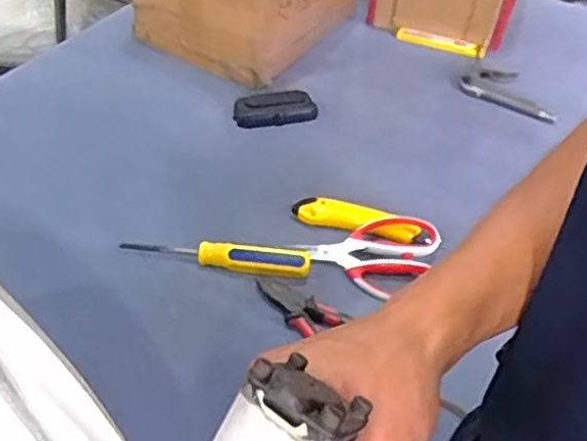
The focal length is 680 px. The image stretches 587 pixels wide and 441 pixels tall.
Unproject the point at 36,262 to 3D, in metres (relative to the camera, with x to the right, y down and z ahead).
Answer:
(-0.273, 0.045, 0.694)

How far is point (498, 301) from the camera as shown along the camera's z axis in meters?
0.349

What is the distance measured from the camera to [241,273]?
69.4 centimetres

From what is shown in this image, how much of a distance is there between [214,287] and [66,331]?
0.152 meters

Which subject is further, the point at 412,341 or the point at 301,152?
the point at 301,152

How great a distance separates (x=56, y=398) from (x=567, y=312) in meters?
0.252

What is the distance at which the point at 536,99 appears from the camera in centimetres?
100.0

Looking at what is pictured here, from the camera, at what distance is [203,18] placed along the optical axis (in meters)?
0.929

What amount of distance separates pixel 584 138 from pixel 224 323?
376 mm

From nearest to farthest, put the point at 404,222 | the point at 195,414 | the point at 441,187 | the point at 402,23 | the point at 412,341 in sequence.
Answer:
1. the point at 412,341
2. the point at 195,414
3. the point at 404,222
4. the point at 441,187
5. the point at 402,23

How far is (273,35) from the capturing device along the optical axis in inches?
35.84

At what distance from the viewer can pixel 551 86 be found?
102.8 cm

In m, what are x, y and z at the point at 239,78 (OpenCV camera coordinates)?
(-0.079, -0.205, 0.966)

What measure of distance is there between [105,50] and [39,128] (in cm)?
21.8

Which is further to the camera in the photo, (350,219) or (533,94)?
(533,94)

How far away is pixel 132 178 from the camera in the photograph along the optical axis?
809mm

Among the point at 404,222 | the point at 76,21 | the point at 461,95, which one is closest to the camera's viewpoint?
the point at 404,222

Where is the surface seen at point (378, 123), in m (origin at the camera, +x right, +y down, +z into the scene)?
(0.111, -0.132, 0.929)

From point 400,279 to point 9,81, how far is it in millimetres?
630

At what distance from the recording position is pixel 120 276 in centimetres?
69.2

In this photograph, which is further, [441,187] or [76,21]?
[76,21]

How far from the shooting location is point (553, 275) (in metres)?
0.339
